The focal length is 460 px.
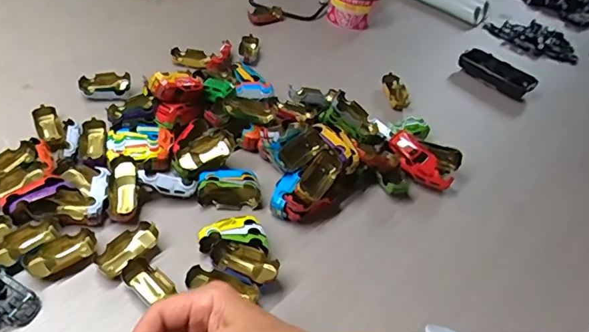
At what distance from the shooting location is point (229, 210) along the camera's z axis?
48.6 cm

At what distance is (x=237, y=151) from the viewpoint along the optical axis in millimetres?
548

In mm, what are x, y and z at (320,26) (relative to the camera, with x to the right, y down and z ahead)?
(41, -238, 802)

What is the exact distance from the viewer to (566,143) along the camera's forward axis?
2.449 ft

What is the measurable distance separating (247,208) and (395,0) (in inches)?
21.04

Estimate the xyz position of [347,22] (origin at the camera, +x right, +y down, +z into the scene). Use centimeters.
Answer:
(8.6, -24.1, 79.6)

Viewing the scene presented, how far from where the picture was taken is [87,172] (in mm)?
477

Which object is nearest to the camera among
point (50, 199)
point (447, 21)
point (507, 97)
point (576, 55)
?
point (50, 199)

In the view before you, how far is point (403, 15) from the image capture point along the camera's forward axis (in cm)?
84.0

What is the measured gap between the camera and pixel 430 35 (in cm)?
81.7

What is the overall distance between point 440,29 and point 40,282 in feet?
2.358

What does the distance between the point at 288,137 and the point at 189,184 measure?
0.125 metres

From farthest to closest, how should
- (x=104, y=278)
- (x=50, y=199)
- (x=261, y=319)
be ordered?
1. (x=50, y=199)
2. (x=104, y=278)
3. (x=261, y=319)

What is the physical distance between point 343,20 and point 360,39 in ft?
0.145

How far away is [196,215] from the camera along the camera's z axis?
0.473 m

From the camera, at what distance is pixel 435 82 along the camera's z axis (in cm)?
72.6

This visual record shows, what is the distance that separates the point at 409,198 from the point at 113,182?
0.326 meters

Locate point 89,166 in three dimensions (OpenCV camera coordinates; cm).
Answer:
(-21.7, 0.1, 46.7)

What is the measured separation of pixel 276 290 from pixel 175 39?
0.536 m

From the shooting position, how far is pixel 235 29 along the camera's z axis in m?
0.784

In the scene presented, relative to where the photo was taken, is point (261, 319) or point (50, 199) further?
point (50, 199)

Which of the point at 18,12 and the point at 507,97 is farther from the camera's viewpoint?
the point at 18,12
